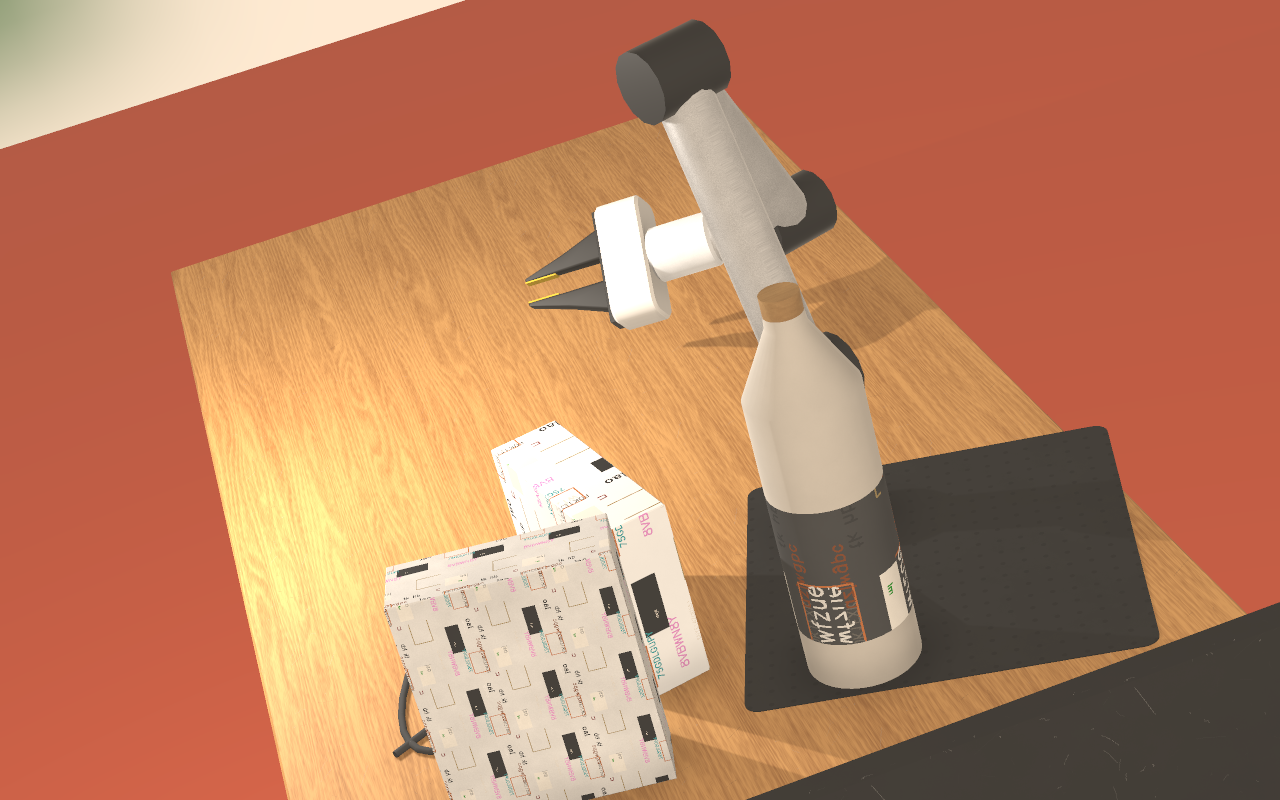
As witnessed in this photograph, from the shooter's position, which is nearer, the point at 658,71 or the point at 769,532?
the point at 658,71

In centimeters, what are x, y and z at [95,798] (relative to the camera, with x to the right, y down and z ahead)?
(-76.9, 56.3, 333.6)

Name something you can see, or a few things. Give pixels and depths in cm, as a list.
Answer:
- box (531, 667): 165.6 cm

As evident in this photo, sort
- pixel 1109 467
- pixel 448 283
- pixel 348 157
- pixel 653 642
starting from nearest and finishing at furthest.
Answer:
pixel 653 642, pixel 1109 467, pixel 448 283, pixel 348 157

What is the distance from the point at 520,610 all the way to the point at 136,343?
3.25 meters

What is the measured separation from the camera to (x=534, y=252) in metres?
2.60

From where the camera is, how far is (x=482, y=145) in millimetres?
5240

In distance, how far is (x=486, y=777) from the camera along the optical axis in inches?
66.78

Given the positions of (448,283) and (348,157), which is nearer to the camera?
(448,283)

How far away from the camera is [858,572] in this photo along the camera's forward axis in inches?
67.06

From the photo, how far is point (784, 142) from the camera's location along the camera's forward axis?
15.861 ft

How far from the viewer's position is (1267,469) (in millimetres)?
3348

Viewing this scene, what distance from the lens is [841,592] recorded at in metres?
1.71

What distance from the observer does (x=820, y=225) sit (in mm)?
2139

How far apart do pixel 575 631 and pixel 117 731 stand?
2.00 metres

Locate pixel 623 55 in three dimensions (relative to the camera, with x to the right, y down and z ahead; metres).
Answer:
(-0.013, -0.266, 1.826)

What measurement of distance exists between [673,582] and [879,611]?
0.16m

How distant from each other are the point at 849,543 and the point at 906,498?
28.6cm
